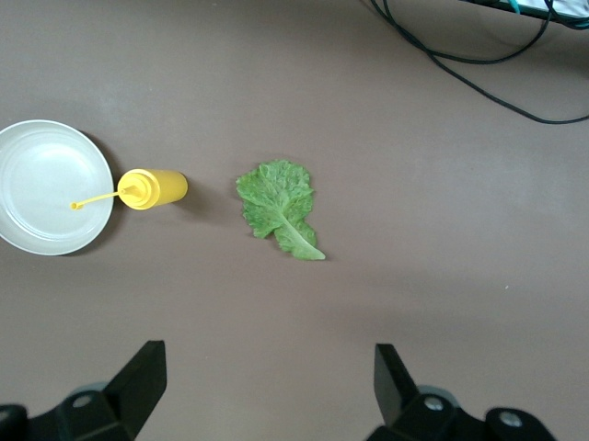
> In this picture, how far from the camera is the point at 561,258 (cm)? Just the number.
58.8
> Looking at this photo, what's the depth of the point at 490,82 (cm)? Just the number.
54.8
> How far does the camera sit from the point at 193,199 (cm)? Just the number.
55.3
> The point at 167,426: less than 85 cm from camera?
Yes.
> What is the depth value of the point at 67,354 (cm)? Just the number.
57.6
> how far is it the point at 67,354 to the point at 193,199
[cm] Just the number.
33.0
> please estimate depth for the point at 11,130
[cm] Just the number.
50.8
